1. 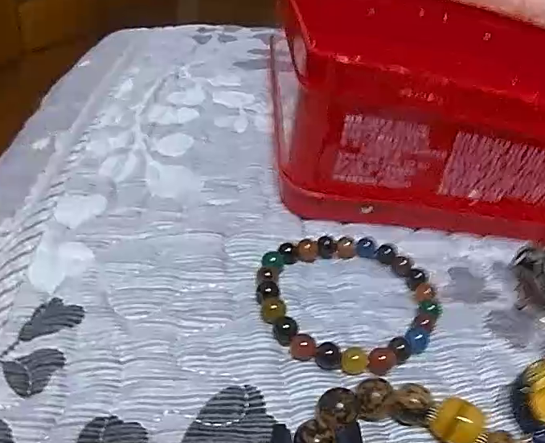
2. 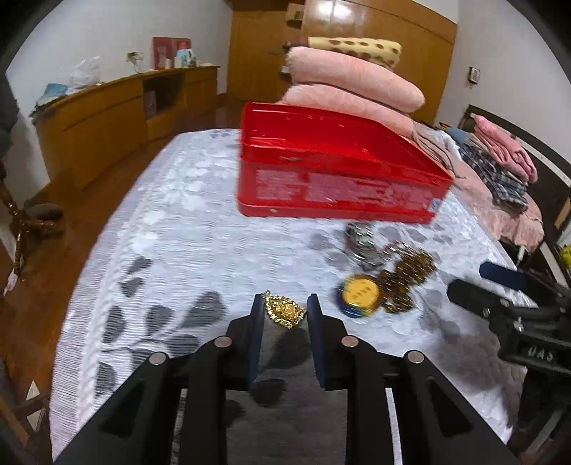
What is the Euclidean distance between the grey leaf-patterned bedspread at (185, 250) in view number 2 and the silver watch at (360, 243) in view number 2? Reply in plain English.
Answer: The Euclidean distance from the grey leaf-patterned bedspread at (185, 250) in view number 2 to the silver watch at (360, 243) in view number 2 measures 14.3 cm.
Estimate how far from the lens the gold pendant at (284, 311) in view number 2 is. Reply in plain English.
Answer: The photo places the gold pendant at (284, 311) in view number 2 at a depth of 13.1 cm.
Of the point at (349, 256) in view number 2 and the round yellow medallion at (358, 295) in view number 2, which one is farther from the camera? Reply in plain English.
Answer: Of the round yellow medallion at (358, 295) in view number 2 and the point at (349, 256) in view number 2, the one farther from the camera is the point at (349, 256) in view number 2.
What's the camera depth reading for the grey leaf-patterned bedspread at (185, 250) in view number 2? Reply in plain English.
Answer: The camera sees the grey leaf-patterned bedspread at (185, 250) in view number 2 at a depth of 16.1 cm.
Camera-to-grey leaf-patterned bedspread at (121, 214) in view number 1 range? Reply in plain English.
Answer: From where the picture was taken, the grey leaf-patterned bedspread at (121, 214) in view number 1 is about 19.1 cm away.
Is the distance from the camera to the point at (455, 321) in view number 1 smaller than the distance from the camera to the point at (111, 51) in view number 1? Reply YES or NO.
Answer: YES.
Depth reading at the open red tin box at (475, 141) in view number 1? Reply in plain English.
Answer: The distance from the camera to the open red tin box at (475, 141) in view number 1 is 17.8 cm.
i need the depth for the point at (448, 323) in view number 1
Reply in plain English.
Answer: The camera sees the point at (448, 323) in view number 1 at a depth of 16.0 cm.
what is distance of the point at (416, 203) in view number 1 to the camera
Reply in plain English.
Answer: From where the picture was taken, the point at (416, 203) in view number 1 is about 19.5 cm away.
